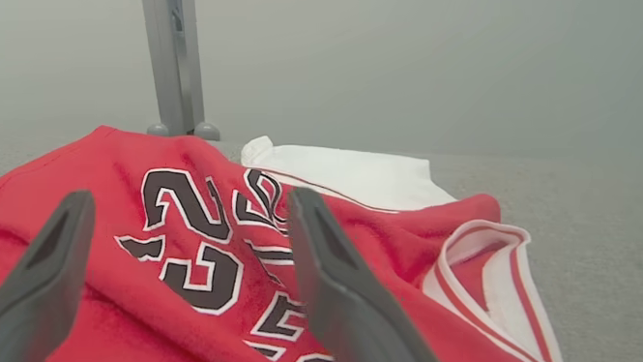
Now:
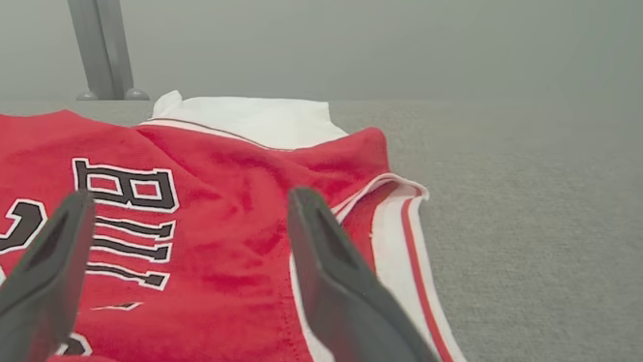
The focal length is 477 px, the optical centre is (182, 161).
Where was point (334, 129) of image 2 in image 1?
[435, 189]
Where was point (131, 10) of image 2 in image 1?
[207, 44]
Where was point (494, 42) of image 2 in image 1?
[591, 94]
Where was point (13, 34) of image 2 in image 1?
[91, 63]
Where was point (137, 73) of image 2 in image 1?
[209, 107]
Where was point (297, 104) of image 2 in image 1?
[395, 159]
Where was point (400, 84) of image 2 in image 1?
[484, 132]
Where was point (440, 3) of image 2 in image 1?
[533, 51]
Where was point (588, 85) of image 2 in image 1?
out of view
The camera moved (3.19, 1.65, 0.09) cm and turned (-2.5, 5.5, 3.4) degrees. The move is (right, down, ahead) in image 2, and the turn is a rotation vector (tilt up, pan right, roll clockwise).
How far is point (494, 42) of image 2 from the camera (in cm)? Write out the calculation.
In image 1: (591, 94)
Lens distortion: too large to triangulate
Estimated depth ≈ 56.2 cm
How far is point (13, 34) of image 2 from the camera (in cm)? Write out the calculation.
In image 1: (91, 63)
Lens distortion: small
Without the rotation = (91, 63) rotated by (2.5, -5.5, -3.4) degrees = (35, 46)
Shift in x = 35 − 13 = 22 px
Pixels from centre = 35 − 182 = -147 px
Depth = (focal length × move right − pixels from centre × move ahead) ÷ shift = (477 × 3.19 − (-147) × 0.09) ÷ 22 = (1521.63 − (-13.23)) ÷ 22 = 1534.86 ÷ 22 = 69.8 cm
